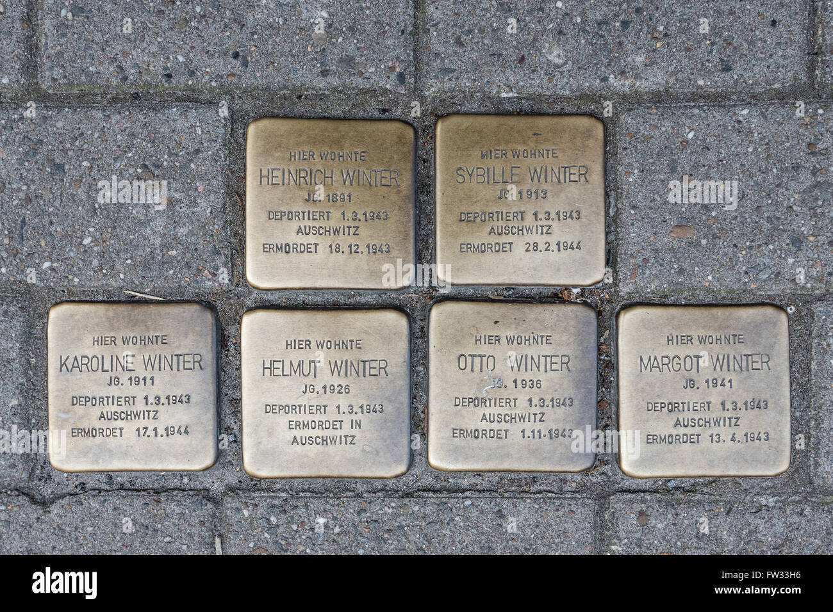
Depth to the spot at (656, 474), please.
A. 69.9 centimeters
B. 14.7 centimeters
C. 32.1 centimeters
C. 32.1 centimeters
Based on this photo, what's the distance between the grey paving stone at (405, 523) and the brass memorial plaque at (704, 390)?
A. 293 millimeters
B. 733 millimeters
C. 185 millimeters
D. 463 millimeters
C. 185 millimeters
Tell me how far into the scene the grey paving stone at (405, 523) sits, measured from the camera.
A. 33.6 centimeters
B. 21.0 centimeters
A. 33.6 centimeters
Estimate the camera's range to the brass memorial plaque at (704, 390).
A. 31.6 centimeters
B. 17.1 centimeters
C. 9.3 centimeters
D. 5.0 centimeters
A. 31.6 centimeters
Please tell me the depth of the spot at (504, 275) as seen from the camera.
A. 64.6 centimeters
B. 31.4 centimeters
B. 31.4 centimeters
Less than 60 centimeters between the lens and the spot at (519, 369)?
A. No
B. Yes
B. Yes
